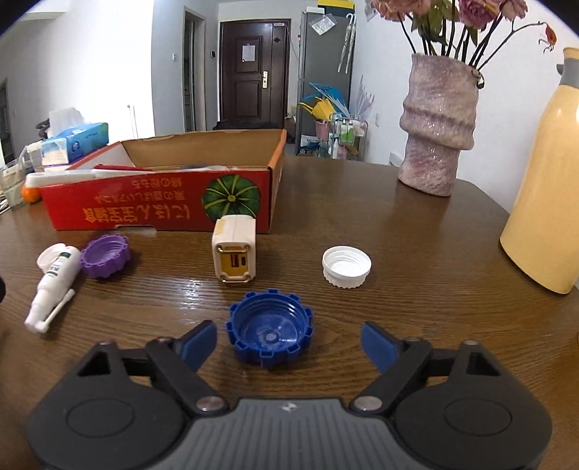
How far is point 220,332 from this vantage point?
0.573 ft

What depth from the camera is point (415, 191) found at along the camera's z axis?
16.26 inches

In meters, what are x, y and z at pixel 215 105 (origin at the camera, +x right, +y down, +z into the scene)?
(-1.260, -2.586, 3.828)

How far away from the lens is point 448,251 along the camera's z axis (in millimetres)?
272

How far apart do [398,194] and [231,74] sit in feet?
14.902

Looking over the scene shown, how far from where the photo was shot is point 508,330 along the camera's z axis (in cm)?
17.6

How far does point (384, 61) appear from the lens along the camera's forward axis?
4.205 ft

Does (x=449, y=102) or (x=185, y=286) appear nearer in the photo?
(x=185, y=286)

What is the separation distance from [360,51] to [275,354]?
105.49 inches

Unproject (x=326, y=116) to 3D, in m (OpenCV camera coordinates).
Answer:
(0.318, -1.305, 2.188)

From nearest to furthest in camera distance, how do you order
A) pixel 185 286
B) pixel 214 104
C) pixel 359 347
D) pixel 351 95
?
pixel 359 347 → pixel 185 286 → pixel 351 95 → pixel 214 104

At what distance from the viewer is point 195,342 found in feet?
0.340

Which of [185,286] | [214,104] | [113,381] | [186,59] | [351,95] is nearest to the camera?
[113,381]

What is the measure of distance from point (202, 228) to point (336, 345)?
0.183 meters

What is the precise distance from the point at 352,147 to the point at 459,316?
1.830 metres

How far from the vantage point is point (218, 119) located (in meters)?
4.087

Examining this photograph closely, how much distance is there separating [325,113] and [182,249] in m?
2.384

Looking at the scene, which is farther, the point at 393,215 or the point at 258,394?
the point at 393,215

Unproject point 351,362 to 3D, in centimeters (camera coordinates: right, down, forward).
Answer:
(3.9, 6.5, 16.1)

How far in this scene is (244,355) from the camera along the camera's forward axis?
149mm

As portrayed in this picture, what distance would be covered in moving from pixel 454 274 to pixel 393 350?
192 mm

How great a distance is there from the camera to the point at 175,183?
23.8 cm

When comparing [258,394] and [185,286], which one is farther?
[185,286]
